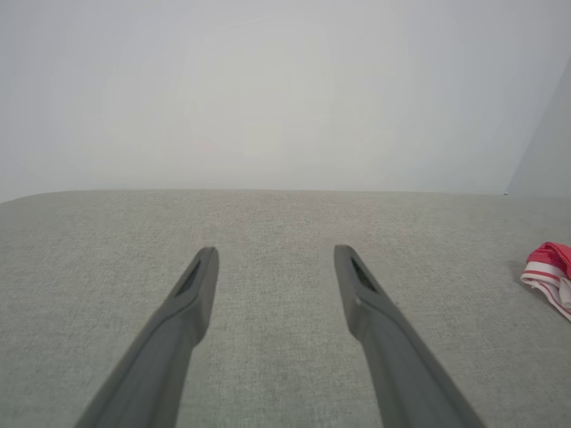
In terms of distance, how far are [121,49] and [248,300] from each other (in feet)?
1.56

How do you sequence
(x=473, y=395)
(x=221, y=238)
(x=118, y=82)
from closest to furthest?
(x=473, y=395), (x=221, y=238), (x=118, y=82)

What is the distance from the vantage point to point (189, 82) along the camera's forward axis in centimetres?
50.2

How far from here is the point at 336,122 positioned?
1.883 ft

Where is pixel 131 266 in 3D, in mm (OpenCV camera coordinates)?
(-143, 49, 268)

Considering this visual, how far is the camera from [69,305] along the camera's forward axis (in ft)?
0.74

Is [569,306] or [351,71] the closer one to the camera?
[569,306]

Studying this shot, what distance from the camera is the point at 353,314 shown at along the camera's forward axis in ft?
0.27

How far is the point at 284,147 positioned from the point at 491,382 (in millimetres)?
485

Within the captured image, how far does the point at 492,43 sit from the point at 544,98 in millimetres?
196

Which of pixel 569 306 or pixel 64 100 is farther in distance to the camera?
pixel 64 100

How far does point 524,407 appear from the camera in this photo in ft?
0.59

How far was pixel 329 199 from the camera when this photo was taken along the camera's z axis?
0.39 meters

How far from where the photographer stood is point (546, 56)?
21.95 inches

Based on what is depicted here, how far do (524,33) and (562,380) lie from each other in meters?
0.63

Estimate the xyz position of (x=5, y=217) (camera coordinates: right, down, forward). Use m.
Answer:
(-0.352, 0.004, 0.348)

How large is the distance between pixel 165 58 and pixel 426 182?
599 millimetres

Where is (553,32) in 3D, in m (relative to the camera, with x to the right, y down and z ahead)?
(0.525, -0.355, 0.535)

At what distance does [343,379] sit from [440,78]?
585 millimetres

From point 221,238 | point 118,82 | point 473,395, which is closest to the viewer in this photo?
point 473,395

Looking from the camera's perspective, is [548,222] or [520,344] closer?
[520,344]

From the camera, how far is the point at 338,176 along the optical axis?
63.6 centimetres

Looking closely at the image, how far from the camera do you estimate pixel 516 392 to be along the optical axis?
7.37 inches
